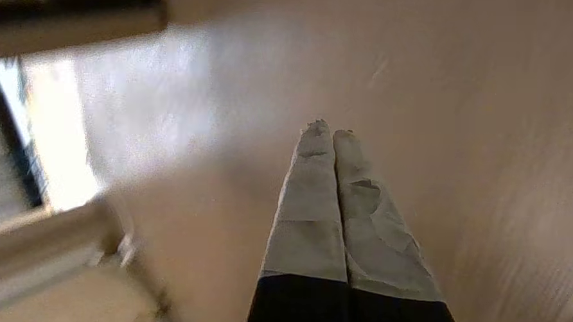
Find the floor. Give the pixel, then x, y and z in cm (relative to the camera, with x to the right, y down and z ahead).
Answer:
(521, 122), at (16.2, -2.7, 28.0)

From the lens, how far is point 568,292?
11.57 inches

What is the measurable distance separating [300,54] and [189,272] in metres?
0.693

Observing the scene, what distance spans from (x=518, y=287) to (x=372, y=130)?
0.584 feet

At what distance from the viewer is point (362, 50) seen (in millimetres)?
364

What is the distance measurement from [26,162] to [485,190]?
3.237 metres

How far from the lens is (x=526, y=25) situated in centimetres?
25.8

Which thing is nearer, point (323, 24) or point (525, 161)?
point (525, 161)

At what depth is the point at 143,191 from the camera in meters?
1.025

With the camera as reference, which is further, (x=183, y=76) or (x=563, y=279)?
(x=183, y=76)

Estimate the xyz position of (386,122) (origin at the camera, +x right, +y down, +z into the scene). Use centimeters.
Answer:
(9.1, -3.4, 37.1)

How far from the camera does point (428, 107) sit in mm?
332

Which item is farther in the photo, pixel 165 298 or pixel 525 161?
pixel 165 298

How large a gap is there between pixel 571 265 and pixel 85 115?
1.266m

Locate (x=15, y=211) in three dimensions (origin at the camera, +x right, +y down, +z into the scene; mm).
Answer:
(-1878, 350, 2880)

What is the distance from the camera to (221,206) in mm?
704

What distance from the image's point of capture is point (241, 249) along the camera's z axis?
2.292 ft

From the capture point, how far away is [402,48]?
332mm
